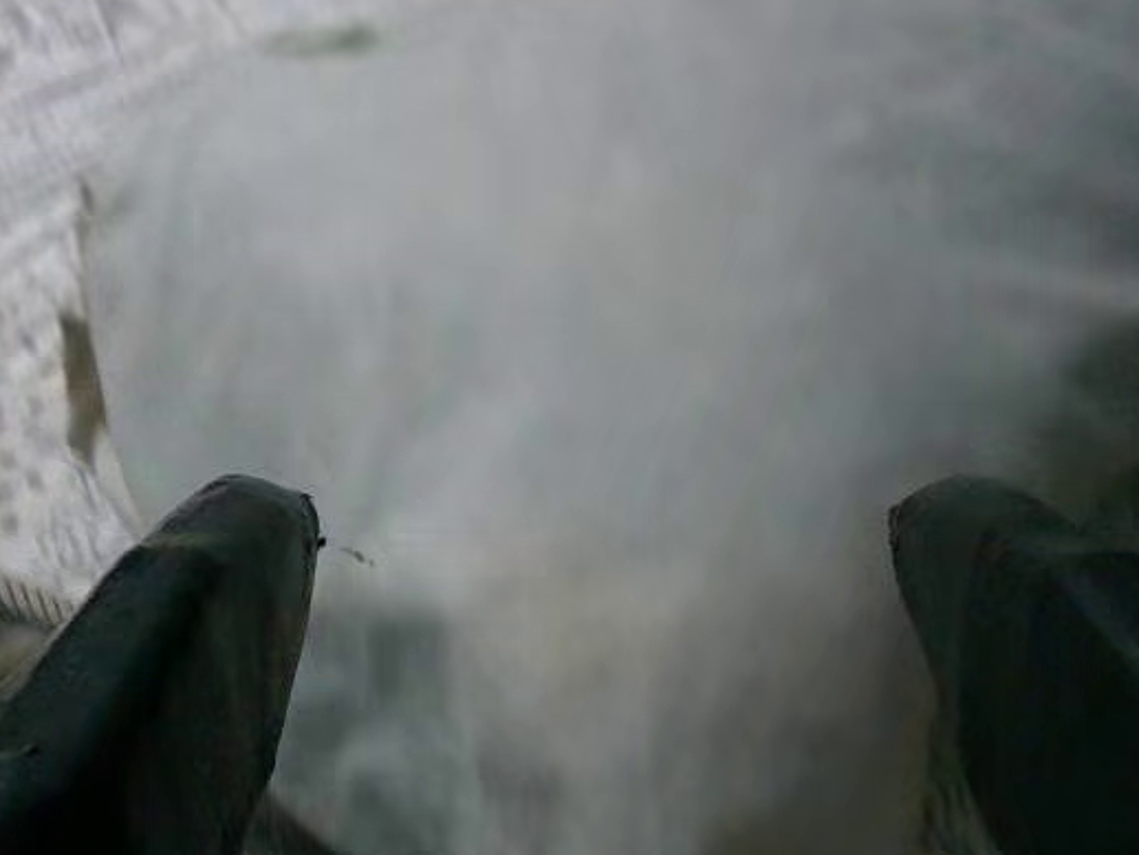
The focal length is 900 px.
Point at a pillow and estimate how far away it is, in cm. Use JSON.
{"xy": [591, 331], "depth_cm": 18.2}
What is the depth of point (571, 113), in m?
0.226
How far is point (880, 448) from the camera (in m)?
0.162
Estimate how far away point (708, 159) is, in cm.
20.5
